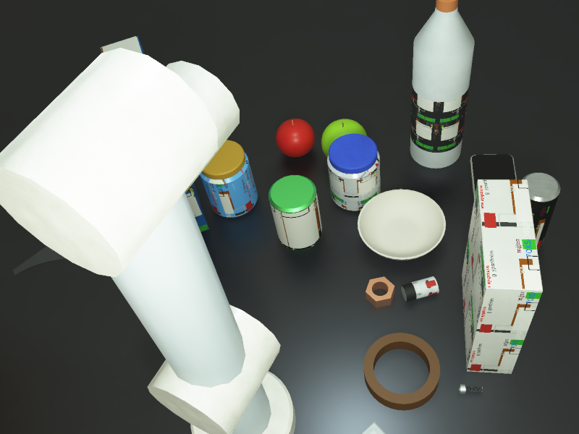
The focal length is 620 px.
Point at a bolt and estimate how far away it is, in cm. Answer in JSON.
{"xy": [469, 388], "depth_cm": 83.3}
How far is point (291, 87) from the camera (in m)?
1.26
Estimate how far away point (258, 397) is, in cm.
74.8
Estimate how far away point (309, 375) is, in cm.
88.3
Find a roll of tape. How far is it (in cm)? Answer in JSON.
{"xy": [411, 346], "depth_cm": 87.3}
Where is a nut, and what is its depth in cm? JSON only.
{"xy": [380, 285], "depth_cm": 94.5}
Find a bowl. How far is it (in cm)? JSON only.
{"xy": [402, 224], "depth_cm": 101.4}
